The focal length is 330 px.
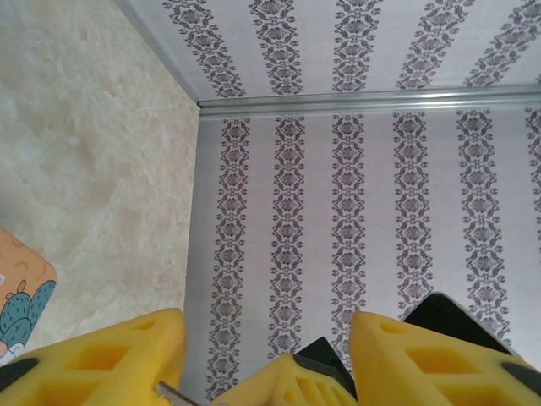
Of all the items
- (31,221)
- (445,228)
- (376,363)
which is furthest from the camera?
(445,228)

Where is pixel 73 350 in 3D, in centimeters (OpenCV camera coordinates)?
(-4.0, 3.0, 6.8)

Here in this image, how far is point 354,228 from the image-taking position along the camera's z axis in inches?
28.59

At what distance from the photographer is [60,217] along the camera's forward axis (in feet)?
1.19

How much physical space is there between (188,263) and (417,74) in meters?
0.64

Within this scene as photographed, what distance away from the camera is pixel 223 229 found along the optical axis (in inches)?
30.58

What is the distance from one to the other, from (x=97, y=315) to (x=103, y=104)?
274 millimetres

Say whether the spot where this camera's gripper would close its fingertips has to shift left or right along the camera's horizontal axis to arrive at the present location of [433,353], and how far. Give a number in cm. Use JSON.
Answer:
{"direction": "right", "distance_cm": 3.5}

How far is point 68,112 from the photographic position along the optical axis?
0.37 m

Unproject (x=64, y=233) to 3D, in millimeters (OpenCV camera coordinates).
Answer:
(-225, 31, 370)

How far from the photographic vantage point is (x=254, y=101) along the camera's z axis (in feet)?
2.60

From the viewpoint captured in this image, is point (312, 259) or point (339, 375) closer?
point (339, 375)

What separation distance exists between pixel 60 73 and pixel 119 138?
0.12 meters

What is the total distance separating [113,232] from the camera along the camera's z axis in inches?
18.00

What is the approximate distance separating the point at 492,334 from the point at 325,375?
72 millimetres

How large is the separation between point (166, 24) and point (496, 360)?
635 millimetres

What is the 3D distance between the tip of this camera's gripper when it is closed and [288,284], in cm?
65.2

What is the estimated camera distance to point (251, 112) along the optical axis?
2.636ft

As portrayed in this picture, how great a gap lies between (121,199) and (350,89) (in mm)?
537

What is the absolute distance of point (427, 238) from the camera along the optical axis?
69.6 cm

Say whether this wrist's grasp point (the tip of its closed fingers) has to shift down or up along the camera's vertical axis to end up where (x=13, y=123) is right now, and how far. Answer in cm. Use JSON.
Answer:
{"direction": "up", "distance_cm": 11.1}

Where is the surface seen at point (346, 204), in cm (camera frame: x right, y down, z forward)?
(18.0, -0.3, 73.9)

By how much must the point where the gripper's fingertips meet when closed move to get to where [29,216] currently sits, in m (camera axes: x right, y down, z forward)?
(-0.233, -0.023, 0.230)

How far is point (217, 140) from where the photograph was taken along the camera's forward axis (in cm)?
82.0

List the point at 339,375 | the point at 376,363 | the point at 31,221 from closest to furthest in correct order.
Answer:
the point at 376,363, the point at 339,375, the point at 31,221

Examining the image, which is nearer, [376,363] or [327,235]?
[376,363]

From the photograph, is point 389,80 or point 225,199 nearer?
point 389,80
